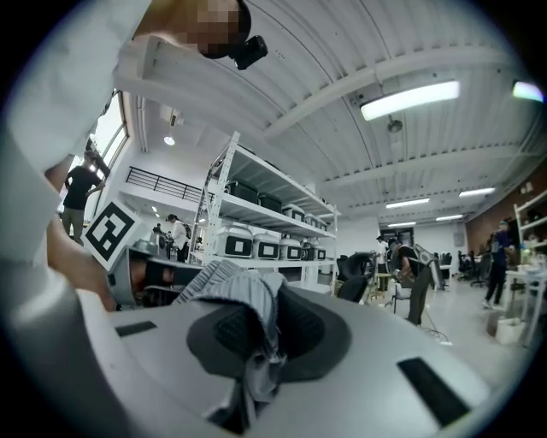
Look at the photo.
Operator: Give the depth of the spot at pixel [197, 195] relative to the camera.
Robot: 6.07 meters
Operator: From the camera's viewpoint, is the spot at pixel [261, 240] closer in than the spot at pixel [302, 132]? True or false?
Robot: true
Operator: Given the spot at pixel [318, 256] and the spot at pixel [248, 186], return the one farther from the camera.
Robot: the spot at pixel [318, 256]
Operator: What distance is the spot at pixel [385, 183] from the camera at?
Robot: 2.62 meters
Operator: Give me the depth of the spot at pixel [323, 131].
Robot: 1.72 meters
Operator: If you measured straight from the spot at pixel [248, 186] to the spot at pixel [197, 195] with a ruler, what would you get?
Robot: 6.36 meters
